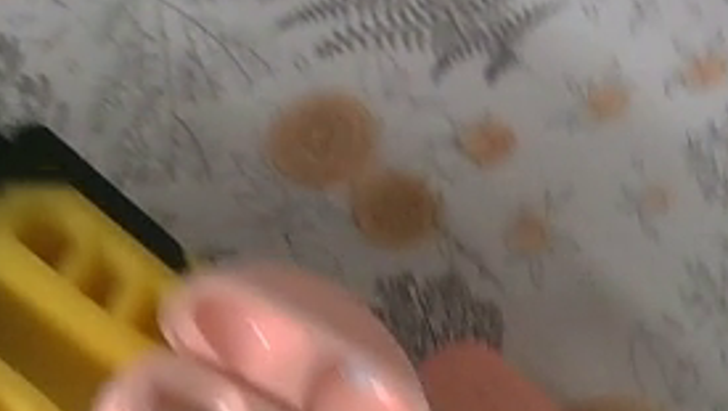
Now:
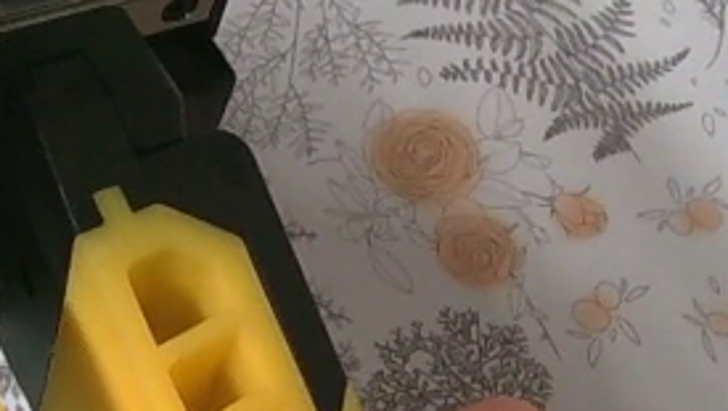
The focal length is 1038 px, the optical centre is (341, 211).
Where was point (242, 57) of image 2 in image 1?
[121, 105]
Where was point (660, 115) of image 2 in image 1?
[540, 19]
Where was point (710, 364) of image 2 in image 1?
[655, 244]
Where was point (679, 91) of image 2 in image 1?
out of view
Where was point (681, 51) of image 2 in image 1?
out of view
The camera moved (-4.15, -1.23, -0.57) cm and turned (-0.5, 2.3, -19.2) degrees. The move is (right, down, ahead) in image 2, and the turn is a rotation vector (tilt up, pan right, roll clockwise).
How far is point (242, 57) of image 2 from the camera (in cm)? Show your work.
In image 1: (121, 105)
Lens distortion: small
With the camera's turn undone = (121, 105) rotated by (0.5, -2.3, 19.2) degrees = (127, 21)
Parallax in x = 127 - 242 = -115 px
Pixels from centre = 127 - 341 = -214 px
Depth = (focal length · move right - pixels from centre · move ahead) / parallax = (1038 · (-4.15) - (-214) · (-0.57)) / (-115) = (-4307.7 - 121.98) / (-115) = -4429.68 / (-115) = 38.5 cm
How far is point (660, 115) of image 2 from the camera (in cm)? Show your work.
In image 1: (540, 19)
Lens distortion: small
With the camera's turn undone = (540, 19) rotated by (0.5, -2.3, 19.2) degrees = (551, 80)
Parallax in x = 551 - 660 = -109 px
Pixels from centre = 551 - 341 = 210 px
Depth = (focal length · move right - pixels from centre · move ahead) / parallax = (1038 · (-4.15) - 210 · (-0.57)) / (-109) = (-4307.7 - (-119.7)) / (-109) = -4188 / (-109) = 38.4 cm
